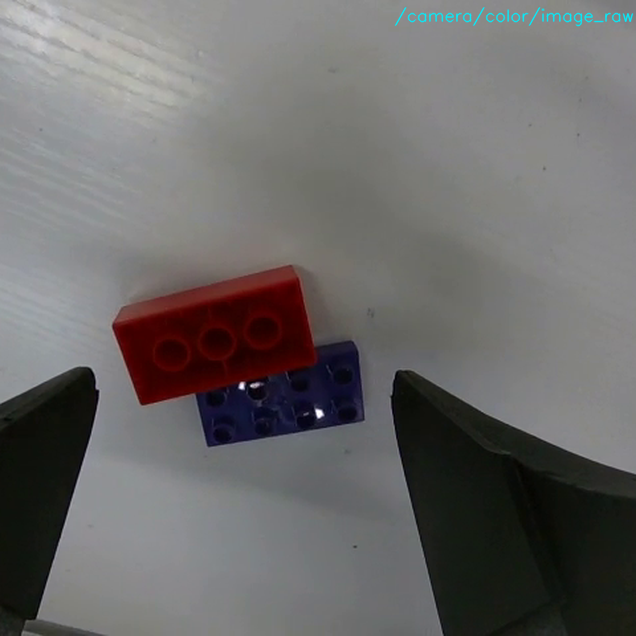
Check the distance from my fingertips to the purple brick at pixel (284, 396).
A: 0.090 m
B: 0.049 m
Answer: B
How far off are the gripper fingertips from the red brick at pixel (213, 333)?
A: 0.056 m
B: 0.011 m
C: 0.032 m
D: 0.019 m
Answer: C
